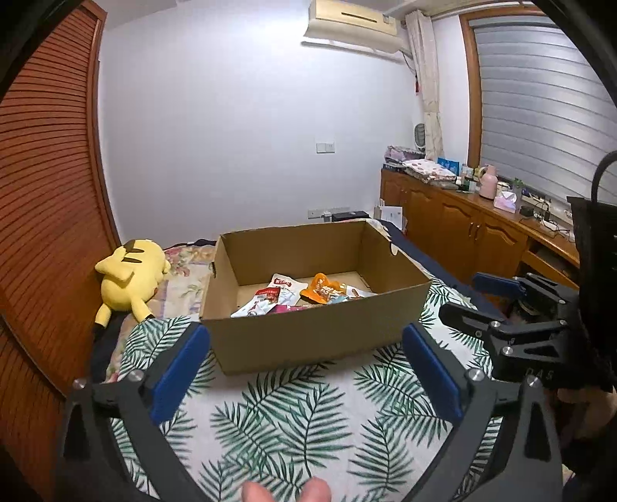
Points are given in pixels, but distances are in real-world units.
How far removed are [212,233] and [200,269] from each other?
1.040 metres

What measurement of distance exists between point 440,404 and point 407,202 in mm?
2098

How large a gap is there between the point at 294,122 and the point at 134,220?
5.385 ft

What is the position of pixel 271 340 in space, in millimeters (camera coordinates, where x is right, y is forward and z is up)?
(-44, 280, -105)

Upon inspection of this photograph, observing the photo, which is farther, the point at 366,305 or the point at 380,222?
the point at 380,222

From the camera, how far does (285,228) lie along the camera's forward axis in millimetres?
466

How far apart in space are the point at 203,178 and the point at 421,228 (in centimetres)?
185.7

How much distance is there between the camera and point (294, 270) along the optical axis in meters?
0.515

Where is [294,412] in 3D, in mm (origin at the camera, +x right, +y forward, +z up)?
(-16, 261, -203)

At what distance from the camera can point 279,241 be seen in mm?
476

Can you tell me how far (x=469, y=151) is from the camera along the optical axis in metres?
1.489

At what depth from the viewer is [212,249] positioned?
1230 millimetres

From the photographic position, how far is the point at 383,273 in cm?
43.6

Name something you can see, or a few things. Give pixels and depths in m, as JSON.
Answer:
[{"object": "open cardboard box", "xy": [309, 340], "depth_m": 0.295}, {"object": "yellow plush toy", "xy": [128, 276], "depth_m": 0.697}]

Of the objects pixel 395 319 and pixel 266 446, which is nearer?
pixel 266 446

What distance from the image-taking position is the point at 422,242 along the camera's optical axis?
1832 millimetres

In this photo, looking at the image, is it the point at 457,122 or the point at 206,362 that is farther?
the point at 457,122

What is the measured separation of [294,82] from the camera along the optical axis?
5.144 feet
